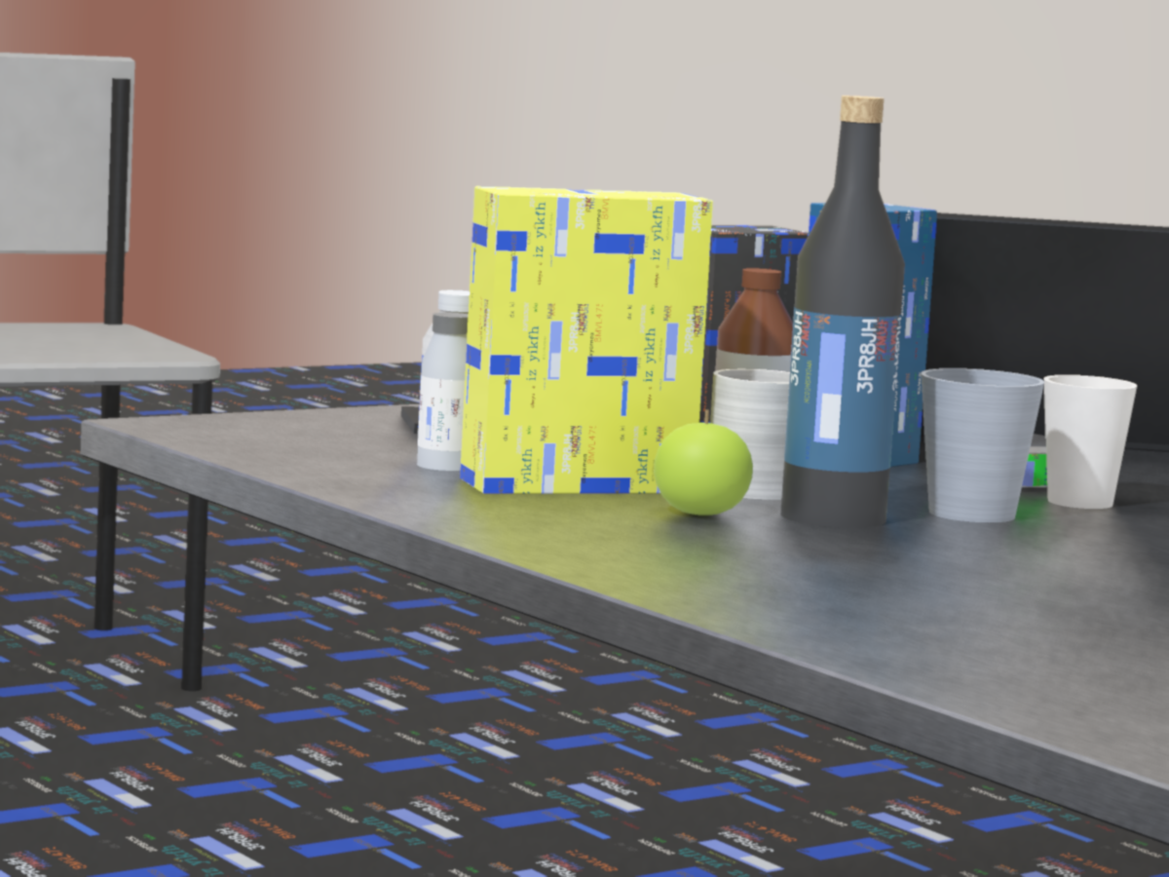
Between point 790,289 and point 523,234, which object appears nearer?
point 523,234

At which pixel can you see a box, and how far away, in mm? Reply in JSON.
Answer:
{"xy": [582, 336], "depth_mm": 2155}

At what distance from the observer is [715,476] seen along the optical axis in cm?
208.2

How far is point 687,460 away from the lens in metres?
2.084

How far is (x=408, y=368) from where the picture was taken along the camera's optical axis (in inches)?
294.82

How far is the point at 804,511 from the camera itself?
2.105 meters

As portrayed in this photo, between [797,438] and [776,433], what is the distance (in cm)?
8.5

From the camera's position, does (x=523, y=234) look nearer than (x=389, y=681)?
Yes

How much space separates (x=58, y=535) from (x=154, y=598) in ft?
1.701

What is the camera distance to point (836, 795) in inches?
148.10

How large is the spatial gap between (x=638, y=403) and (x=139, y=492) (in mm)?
3513

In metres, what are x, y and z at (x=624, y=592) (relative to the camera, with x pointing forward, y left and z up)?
(1.834, -0.025, -0.095)

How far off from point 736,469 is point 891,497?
193 millimetres

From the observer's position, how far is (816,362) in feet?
6.848

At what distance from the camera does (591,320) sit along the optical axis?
215.5 cm

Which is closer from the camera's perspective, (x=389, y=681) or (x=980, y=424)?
(x=980, y=424)

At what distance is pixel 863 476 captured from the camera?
2.097 m

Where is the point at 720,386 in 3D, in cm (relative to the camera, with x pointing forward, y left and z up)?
(220.1, -10.1, 3.9)
